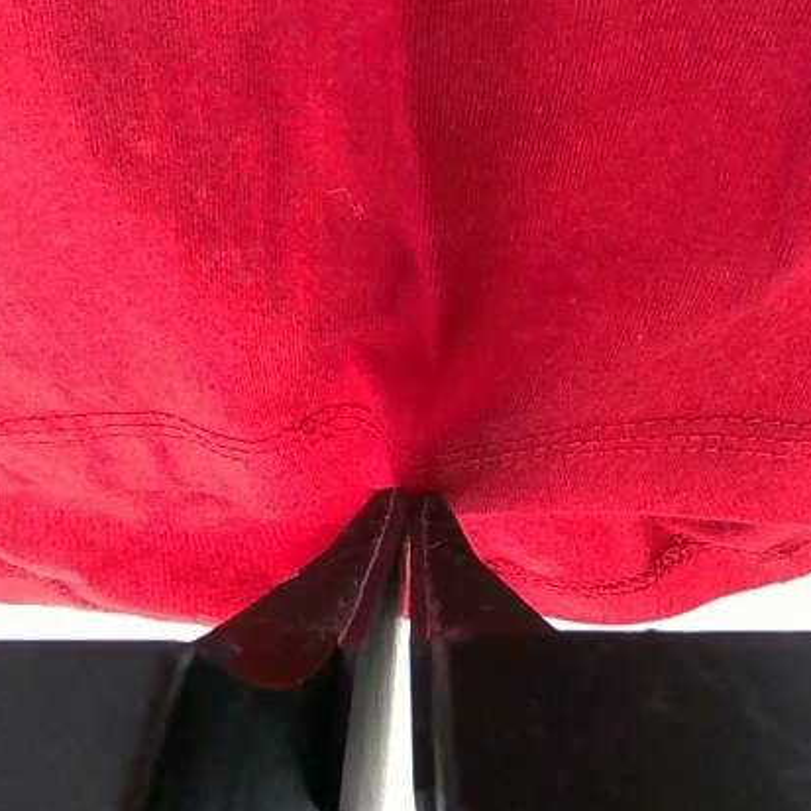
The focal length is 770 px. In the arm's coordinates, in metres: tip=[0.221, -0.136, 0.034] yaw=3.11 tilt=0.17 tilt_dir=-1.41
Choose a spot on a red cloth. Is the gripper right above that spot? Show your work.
Red cloth: at (654, 250)
Going straight down, the gripper lands at: (413, 482)
Offset right in the image ≈ 0.038 m
Offset up in the image ≈ 0.053 m
Image right, in the arm's axes = (cos(yaw), sin(yaw)) = (cos(3.11), sin(3.11)) = (-1.000, 0.032)
Image up, in the arm's axes = (-sin(yaw), cos(yaw)) = (-0.032, -1.000)
Move = offset right × image right + offset up × image up = 0.038 × (-1.000, 0.032) + 0.053 × (-0.032, -1.000) = (-0.040, -0.052) m
Goal = tip + move = (0.221, -0.136) + (-0.040, -0.052) = (0.181, -0.188) m
Length of the move = √((-0.040)² + (-0.052)²) = 0.066 m
Lined up (within 0.02 m)? 0.066 ≥ 0.02, so no
